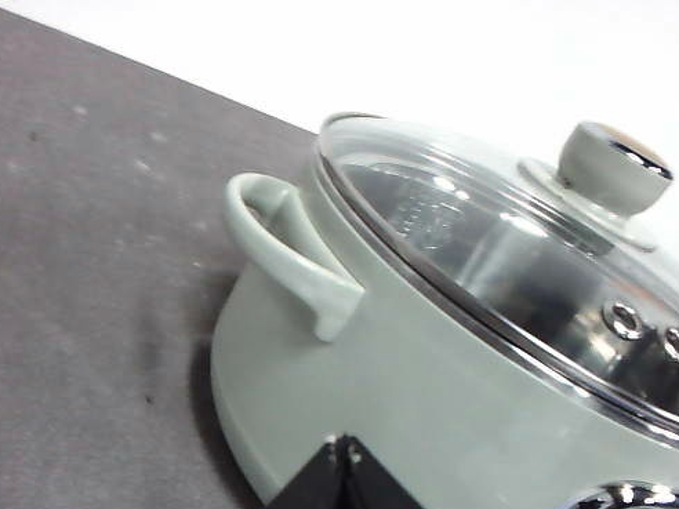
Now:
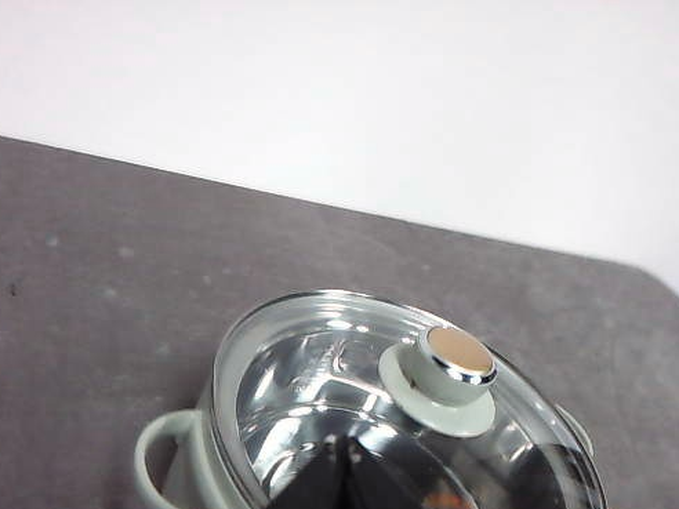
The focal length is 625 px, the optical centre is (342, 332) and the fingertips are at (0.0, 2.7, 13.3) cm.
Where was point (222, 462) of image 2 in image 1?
[345, 220]
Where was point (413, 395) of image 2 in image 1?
[570, 194]
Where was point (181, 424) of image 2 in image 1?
[272, 196]
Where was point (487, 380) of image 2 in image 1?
[666, 176]
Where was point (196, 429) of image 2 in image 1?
[297, 199]
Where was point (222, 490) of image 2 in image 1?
[342, 252]
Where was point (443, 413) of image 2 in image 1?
[605, 216]
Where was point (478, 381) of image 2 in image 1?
[657, 171]
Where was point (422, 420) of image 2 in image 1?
[583, 220]
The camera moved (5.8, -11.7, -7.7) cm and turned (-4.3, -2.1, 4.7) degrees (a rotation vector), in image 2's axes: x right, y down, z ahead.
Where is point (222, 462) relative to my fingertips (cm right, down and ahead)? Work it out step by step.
Same point in image 1: (345, 220)
Lens distortion: small
Corrected for the turn = (345, 220) rotated by (4.3, 2.1, -4.7) degrees = (357, 170)
Shift in y = 170 - 462 = -292 px
Pixels from centre = 170 - 332 = -162 px
Depth = (focal length × move down - pixels from centre × move ahead) / shift = (625 × (-11.7) - (-162) × (-7.7)) / (-292) = (-7312.5 - 1247.4) / (-292) = -8559.9 / (-292) = 29.3 cm
Right of the camera = (x - centre x) × depth / focal length = (222 - 342) × 29.3 / 625 = -5.6 cm
Down from the camera = (y - centre y) × depth / focal length = (462 - 332) × 29.3 / 625 = 6.1 cm
Offset = (right, down, depth) - fingertips = (-5.6, 6.1, 29.3) - (0.0, 2.7, 13.3) = (-5.6, 3.4, 16.0) cm
Would closing now pinch that exact spot? no
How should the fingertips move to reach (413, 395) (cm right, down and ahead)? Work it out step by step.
Same point in image 1: (570, 194)
Lens distortion: small
Corrected for the turn = (570, 194) rotated by (4.3, 2.1, -4.7) degrees = (587, 122)
Shift in y = 122 - 395 = -273 px
Pixels from centre = 122 - 332 = -210 px
Depth = (focal length × move down - pixels from centre × move ahead) / shift = (625 × (-11.7) - (-210) × (-7.7)) / (-273) = (-7312.5 - 1617) / (-273) = -8929.5 / (-273) = 32.7 cm
Right of the camera = (x - centre x) × depth / focal length = (413 - 342) × 32.7 / 625 = 3.7 cm
Down from the camera = (y - centre y) × depth / focal length = (395 - 332) × 32.7 / 625 = 3.3 cm
Offset = (right, down, depth) - fingertips = (3.7, 3.3, 32.7) - (0.0, 2.7, 13.3) = (3.7, 0.6, 19.4) cm
Would closing now pinch that exact spot? no
